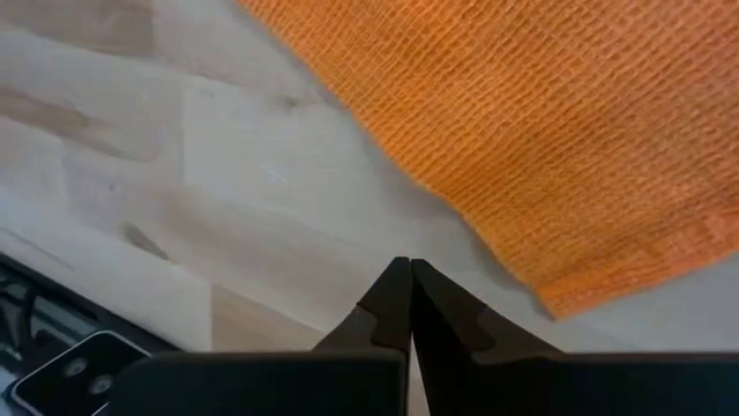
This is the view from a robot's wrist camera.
- Could you estimate how far the spot at pixel column 544, row 173 is from the camera?
- Estimated at 3.9 in.
- What's the camera depth reading for the spot at pixel column 166, row 192?
- The camera is 6.3 in from the spot at pixel column 166, row 192.
- Looking at this photo, what's the depth of the spot at pixel column 485, row 177?
- Looks like 4.1 in.
- What's the range from the camera to the spot at pixel column 178, row 222?
- The camera is 6.4 in from the spot at pixel column 178, row 222.
- Looking at this photo, what's the depth of the spot at pixel column 211, row 22?
- That's 4.9 in.
- what is distance of the spot at pixel column 323, row 153 to the camera
- Roughly 4.9 in from the viewpoint.
